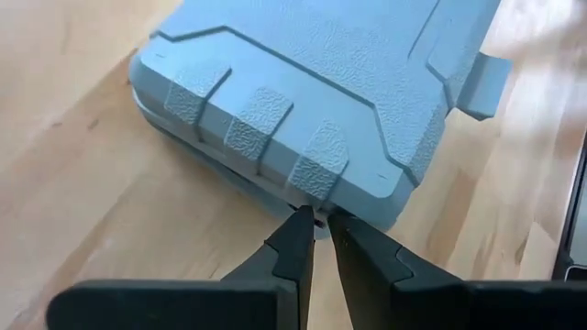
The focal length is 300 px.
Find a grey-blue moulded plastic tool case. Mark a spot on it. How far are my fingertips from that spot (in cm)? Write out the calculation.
Where the fingertips would meet: pixel (323, 220), depth ≈ 11.0 cm
Grey-blue moulded plastic tool case: pixel (308, 88), depth ≈ 11.5 cm
Forward = object depth - fingertip depth = 11.5 - 11.0 = 0.5 cm
Right of the fingertips ≈ -0.5 cm
Down from the fingertips ≈ -5.0 cm
Straight-line distance = √(forward² + right² + down²) = √(0.5² + (-0.5)² + (-5.0)²) = 5.0 cm
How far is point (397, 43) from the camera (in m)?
0.130
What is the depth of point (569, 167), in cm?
36.3
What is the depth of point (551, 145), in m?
0.351
